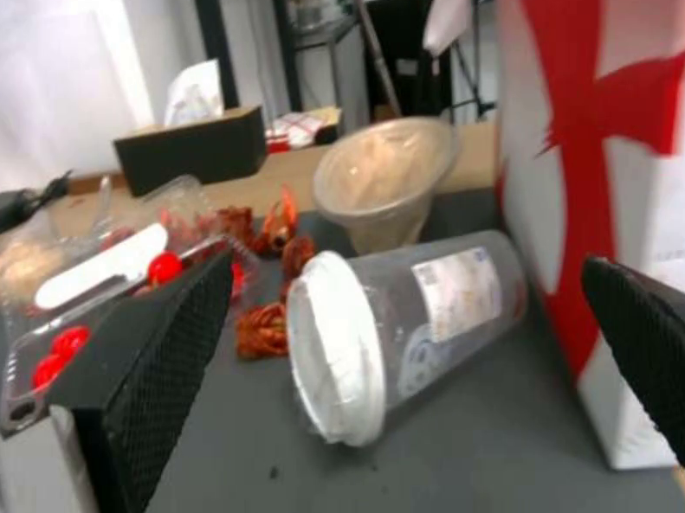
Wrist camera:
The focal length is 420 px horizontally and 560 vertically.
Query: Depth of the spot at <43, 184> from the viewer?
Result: Roughly 90.4 centimeters.
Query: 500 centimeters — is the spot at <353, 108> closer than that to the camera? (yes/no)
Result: Yes.
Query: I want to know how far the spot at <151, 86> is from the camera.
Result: The camera is 82.7 centimeters from the spot at <151, 86>.
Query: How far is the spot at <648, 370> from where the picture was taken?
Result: Approximately 8.9 centimeters.
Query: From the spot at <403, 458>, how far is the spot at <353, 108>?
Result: Just about 194.9 centimeters.
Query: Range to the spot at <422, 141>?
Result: I'd estimate 49.8 centimeters.
